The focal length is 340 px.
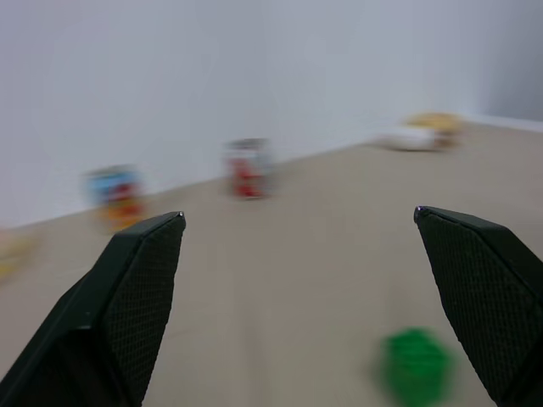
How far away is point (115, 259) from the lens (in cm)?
6.8

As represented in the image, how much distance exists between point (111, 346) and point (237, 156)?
0.456m

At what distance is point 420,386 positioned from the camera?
19.0 cm

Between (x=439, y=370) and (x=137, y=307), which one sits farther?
(x=439, y=370)

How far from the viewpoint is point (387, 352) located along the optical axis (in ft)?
0.665

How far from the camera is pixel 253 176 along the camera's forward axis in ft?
1.679

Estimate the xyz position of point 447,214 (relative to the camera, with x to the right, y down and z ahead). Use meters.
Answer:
(0.047, 0.003, 0.089)

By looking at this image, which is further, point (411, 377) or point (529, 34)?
point (529, 34)

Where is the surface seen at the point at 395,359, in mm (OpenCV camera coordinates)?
(74, 93, 197)

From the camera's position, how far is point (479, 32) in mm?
793

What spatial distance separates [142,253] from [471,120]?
34.79 inches

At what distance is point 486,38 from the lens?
0.804 m

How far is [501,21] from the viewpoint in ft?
2.635

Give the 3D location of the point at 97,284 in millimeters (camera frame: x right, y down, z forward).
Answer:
(-33, 15, 62)

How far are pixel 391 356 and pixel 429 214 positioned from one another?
0.139m

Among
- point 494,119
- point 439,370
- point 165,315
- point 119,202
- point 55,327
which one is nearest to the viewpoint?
point 55,327

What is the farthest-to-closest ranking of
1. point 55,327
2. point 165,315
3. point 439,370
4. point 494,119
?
point 494,119 > point 439,370 > point 165,315 > point 55,327

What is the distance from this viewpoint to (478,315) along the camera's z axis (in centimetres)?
7.3

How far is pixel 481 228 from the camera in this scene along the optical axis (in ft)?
0.247

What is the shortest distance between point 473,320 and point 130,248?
78 mm

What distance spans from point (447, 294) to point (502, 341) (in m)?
0.019

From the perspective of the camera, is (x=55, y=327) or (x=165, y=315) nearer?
(x=55, y=327)
